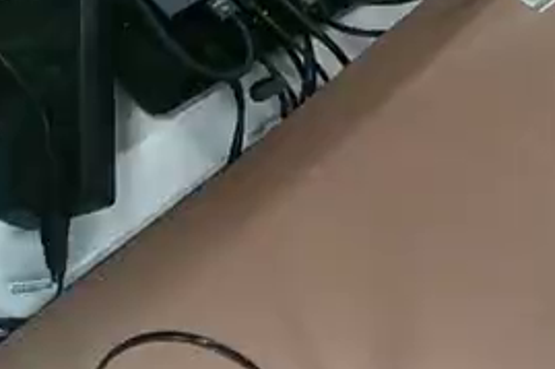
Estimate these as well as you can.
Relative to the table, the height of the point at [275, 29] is 4.1 centimetres.
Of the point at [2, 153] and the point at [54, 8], the point at [2, 153] is lower.
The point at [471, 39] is 0.0 centimetres above the table.
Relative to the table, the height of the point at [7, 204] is 2.8 centimetres.
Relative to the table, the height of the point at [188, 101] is 0.0 centimetres.
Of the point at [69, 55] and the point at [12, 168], the point at [12, 168] is lower.
